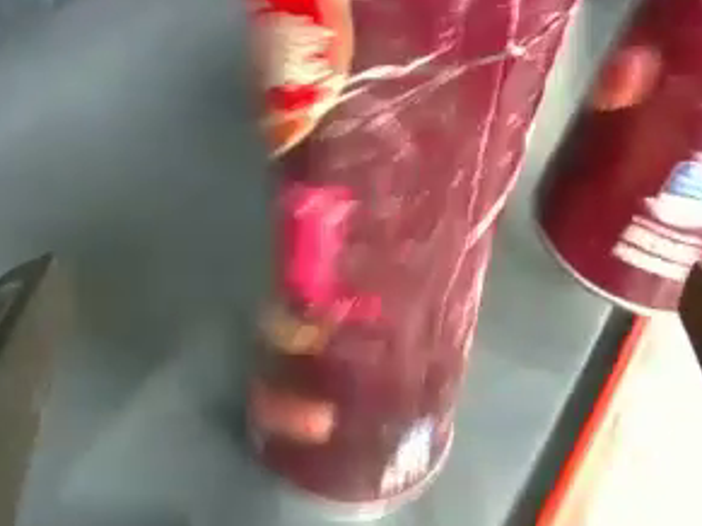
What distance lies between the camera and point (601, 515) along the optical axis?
259mm

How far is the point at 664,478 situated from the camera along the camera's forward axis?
273 millimetres

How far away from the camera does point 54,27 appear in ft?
1.31

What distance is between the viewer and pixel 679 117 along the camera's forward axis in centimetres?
21.7

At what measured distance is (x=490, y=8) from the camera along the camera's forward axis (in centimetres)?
13.1

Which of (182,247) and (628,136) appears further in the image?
(182,247)

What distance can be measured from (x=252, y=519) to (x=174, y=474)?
0.096 feet

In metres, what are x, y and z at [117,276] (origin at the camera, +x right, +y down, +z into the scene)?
(-0.088, 0.005, 0.296)

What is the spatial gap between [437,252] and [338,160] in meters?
0.03

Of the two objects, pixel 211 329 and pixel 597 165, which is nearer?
pixel 597 165

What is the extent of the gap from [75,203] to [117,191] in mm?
17

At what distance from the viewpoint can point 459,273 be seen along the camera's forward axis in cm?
18.1

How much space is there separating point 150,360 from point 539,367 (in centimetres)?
13.5

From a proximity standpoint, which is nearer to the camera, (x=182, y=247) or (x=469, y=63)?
(x=469, y=63)

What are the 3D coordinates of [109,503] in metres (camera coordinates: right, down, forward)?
(-0.074, 0.074, 0.237)

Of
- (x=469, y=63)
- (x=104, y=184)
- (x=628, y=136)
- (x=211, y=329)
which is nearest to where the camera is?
(x=469, y=63)

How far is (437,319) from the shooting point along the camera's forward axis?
19.0 cm

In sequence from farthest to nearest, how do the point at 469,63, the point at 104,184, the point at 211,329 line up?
1. the point at 104,184
2. the point at 211,329
3. the point at 469,63

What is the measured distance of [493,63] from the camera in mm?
140

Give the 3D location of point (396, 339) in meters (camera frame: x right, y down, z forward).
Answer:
(0.011, 0.019, 0.190)

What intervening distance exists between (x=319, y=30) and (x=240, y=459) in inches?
6.12

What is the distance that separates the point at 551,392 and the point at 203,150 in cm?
17.7

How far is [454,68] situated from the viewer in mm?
138
